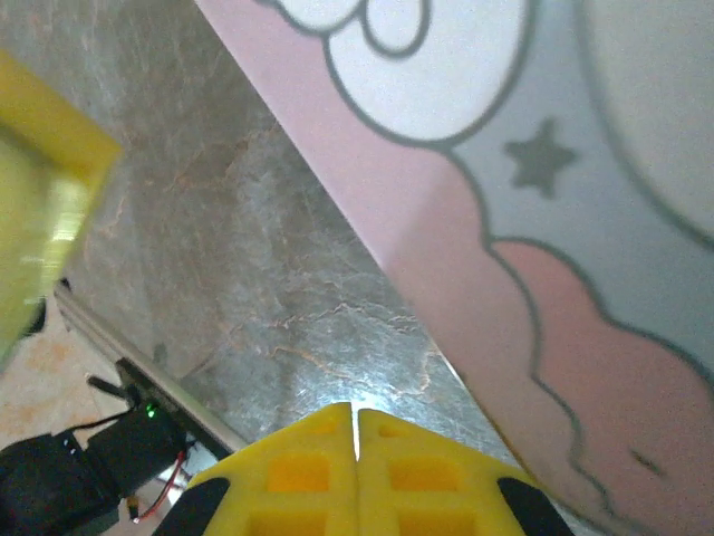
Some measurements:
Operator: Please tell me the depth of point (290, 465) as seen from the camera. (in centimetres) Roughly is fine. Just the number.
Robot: 6
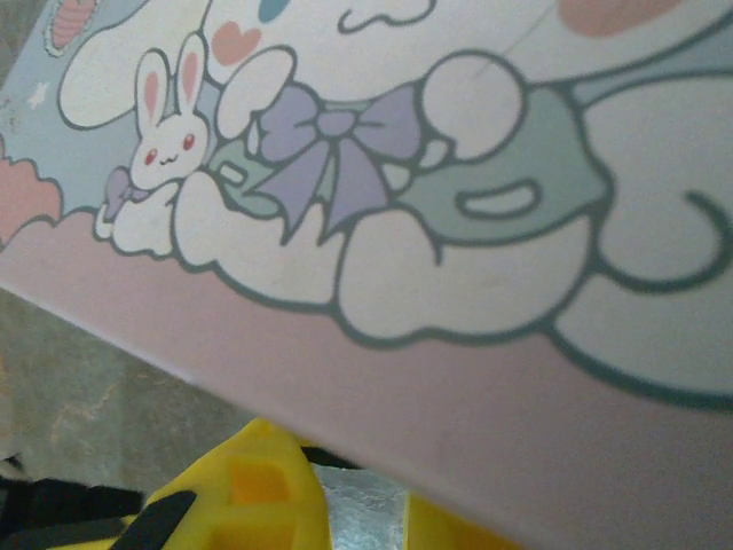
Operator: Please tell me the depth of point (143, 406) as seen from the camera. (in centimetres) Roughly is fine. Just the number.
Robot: 31
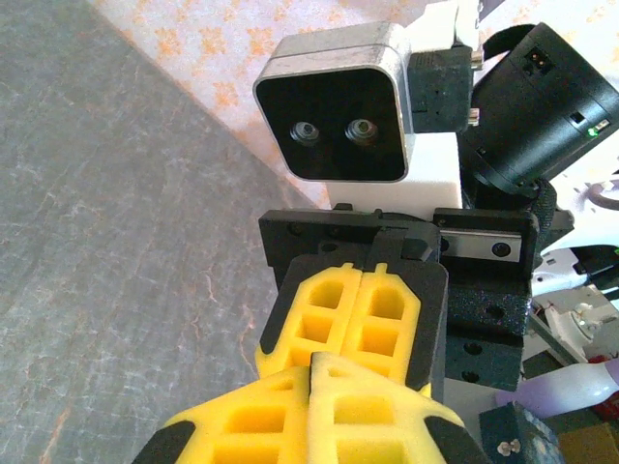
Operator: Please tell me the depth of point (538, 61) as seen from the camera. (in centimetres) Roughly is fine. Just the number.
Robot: 17
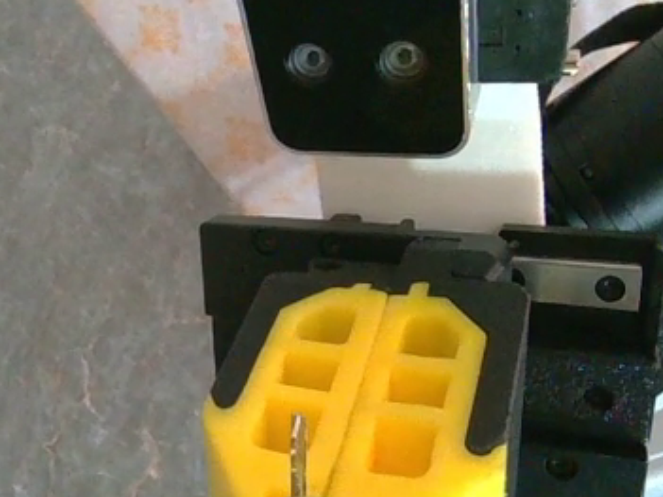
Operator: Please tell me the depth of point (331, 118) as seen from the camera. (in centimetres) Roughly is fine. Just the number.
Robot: 15
